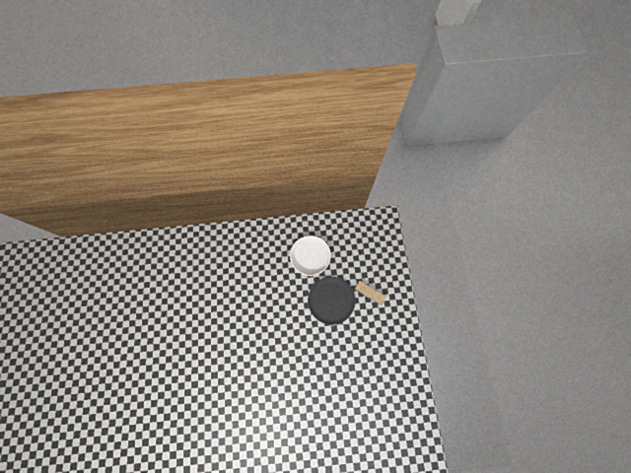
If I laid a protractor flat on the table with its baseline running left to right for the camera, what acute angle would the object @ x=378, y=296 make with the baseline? 32 degrees
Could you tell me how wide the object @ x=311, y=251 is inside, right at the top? 117 millimetres
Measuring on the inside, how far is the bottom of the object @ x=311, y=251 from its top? 29 millimetres
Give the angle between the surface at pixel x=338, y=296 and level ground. 0 degrees
